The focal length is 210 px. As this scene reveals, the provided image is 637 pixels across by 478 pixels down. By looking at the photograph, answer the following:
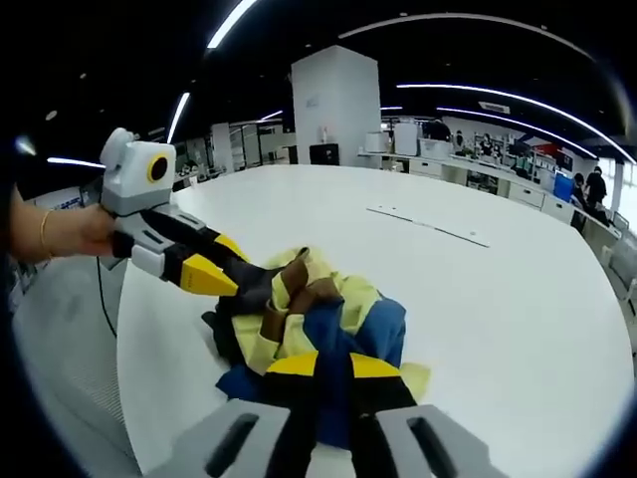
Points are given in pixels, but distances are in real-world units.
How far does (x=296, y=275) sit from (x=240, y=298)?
0.192 ft

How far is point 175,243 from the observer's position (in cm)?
13.4

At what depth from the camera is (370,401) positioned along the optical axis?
0.065 metres

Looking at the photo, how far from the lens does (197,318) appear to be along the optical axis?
212 millimetres

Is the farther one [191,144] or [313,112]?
[191,144]

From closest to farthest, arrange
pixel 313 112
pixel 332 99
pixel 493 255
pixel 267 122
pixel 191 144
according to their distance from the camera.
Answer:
pixel 493 255, pixel 332 99, pixel 313 112, pixel 191 144, pixel 267 122

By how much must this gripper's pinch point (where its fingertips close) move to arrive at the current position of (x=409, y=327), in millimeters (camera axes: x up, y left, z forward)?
(-16, -71, 66)

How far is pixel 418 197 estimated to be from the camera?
0.582 metres

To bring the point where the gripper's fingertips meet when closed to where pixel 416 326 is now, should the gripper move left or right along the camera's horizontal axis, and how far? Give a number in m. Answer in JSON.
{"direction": "right", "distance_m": 0.079}

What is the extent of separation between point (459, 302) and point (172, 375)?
1.072 ft

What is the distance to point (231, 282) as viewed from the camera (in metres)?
0.145

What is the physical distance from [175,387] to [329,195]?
0.602 m

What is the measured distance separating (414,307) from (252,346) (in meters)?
0.173

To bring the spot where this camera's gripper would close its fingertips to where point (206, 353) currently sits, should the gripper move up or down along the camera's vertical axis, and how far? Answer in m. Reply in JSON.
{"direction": "down", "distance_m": 0.042}

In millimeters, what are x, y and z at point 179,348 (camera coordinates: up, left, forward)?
(-99, 162, 171)

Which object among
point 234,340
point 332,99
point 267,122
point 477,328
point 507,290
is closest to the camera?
point 234,340

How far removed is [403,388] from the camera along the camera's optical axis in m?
0.071

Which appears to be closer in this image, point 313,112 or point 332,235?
point 332,235

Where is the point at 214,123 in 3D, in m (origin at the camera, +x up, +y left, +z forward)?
(3.788, 3.246, 4.433)

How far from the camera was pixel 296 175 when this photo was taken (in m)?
1.013

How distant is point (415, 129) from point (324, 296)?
2390 mm

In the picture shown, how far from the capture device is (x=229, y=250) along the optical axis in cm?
17.4

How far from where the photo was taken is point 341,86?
81.75 inches

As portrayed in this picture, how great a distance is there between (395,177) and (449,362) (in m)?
0.868

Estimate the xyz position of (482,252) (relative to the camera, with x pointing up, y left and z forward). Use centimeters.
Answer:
(0.8, -27.6, 30.5)

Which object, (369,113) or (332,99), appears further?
(369,113)

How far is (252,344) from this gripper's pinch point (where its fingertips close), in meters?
0.068
